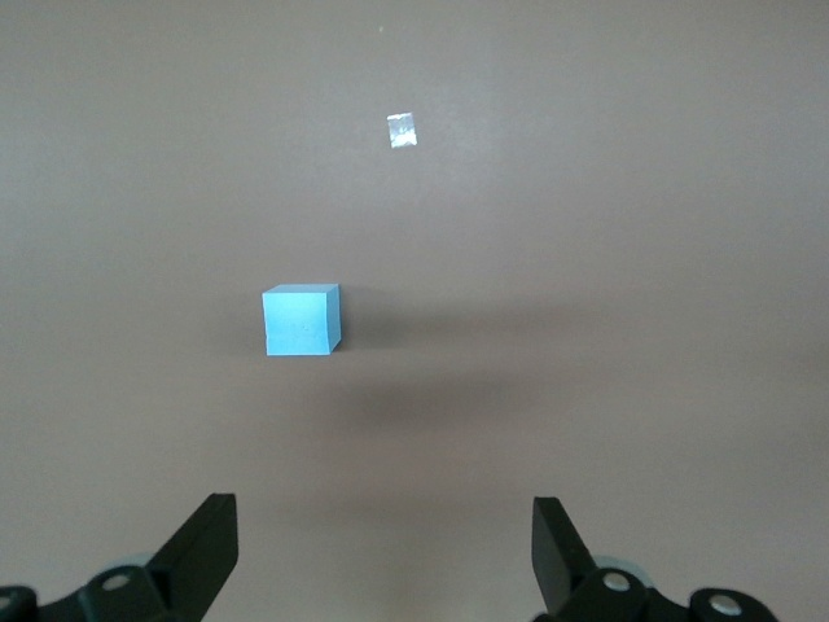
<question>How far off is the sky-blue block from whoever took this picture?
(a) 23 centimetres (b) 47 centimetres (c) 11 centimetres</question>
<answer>(b)</answer>
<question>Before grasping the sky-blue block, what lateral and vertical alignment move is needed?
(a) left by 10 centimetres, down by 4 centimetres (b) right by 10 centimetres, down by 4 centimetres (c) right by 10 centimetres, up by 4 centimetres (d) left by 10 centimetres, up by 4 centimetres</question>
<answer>(d)</answer>
